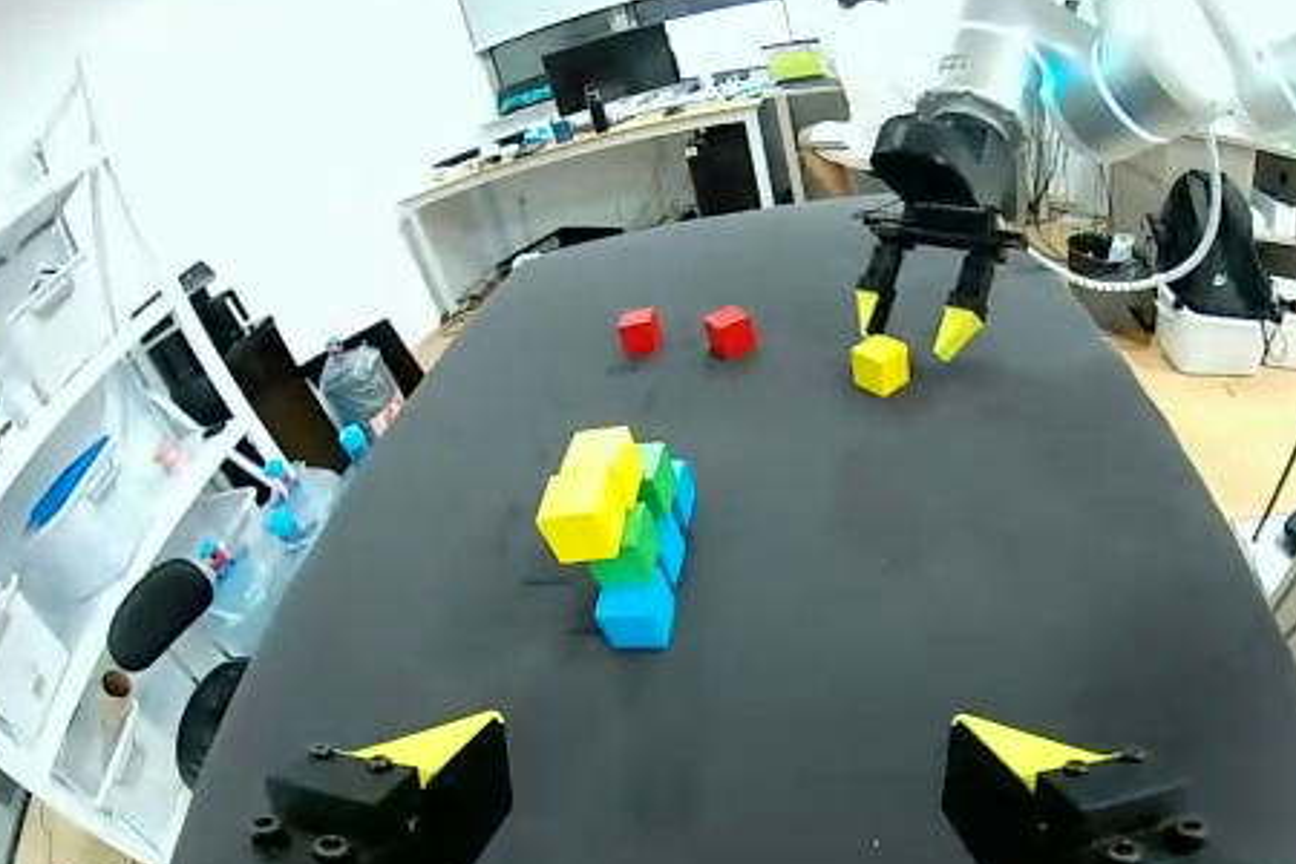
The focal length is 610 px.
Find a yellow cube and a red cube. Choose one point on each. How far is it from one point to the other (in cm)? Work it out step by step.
Yellow cube: at (577, 516), depth ≈ 26.2 cm
Red cube: at (643, 332), depth ≈ 52.5 cm
Gap in the image plane ≈ 15.8 cm
Depth gap = 52.5 - 26.2 = 26.3 cm
Distance = sqrt(gap in the image plane^2 + depth gap^2) = sqrt(15.8^2 + 26.3^2) = 30.7 cm
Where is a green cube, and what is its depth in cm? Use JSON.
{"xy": [635, 563], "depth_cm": 29.1}
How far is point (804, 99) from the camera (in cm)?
222.5
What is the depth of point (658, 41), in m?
2.306
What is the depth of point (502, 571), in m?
0.374
